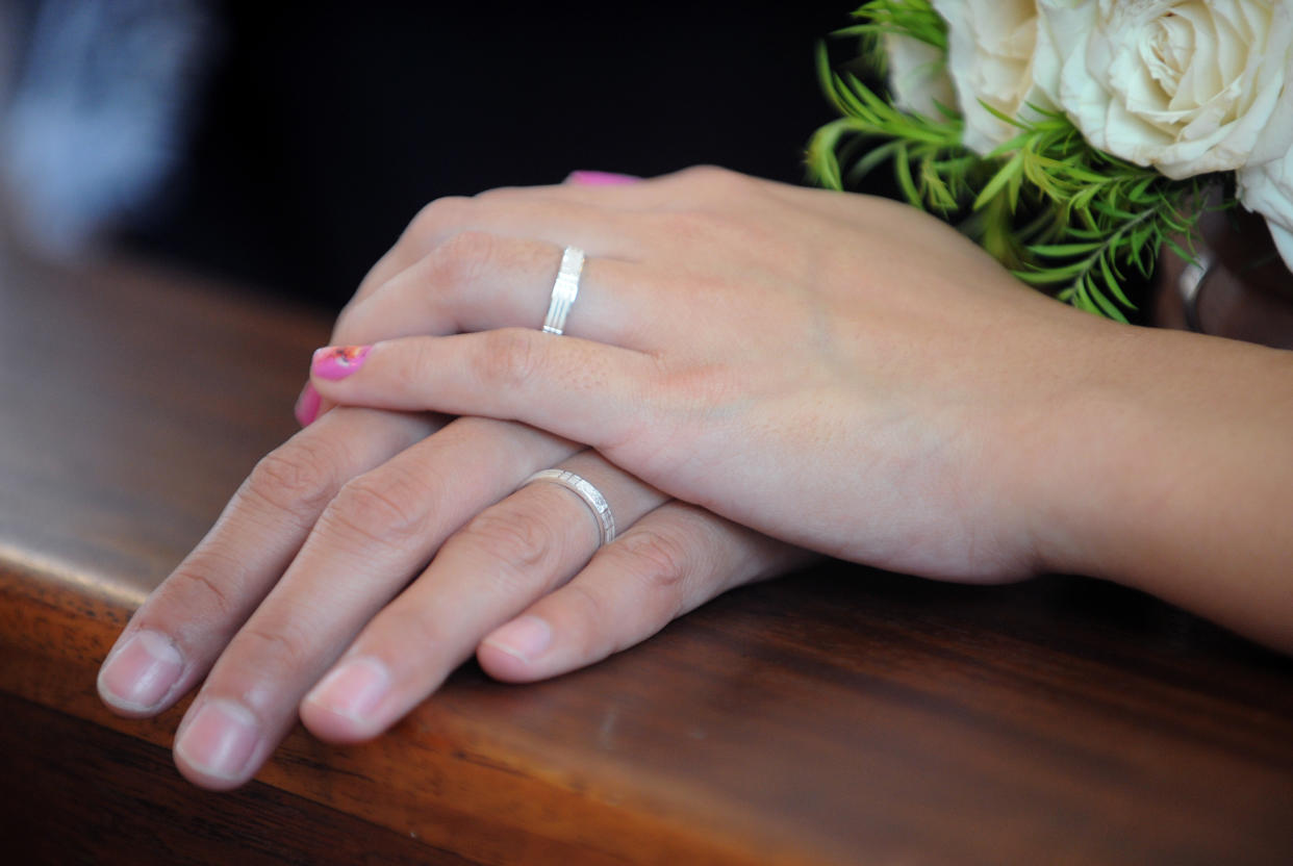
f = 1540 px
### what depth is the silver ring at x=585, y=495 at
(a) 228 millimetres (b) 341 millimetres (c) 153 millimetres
(b)

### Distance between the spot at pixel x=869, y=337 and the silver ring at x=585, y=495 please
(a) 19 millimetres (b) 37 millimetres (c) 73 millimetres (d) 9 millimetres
(c)

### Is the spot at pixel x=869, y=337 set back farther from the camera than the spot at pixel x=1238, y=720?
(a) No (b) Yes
(b)

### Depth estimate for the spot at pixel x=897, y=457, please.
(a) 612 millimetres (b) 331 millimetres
(b)

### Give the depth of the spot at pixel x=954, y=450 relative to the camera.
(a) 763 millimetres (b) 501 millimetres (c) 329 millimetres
(c)

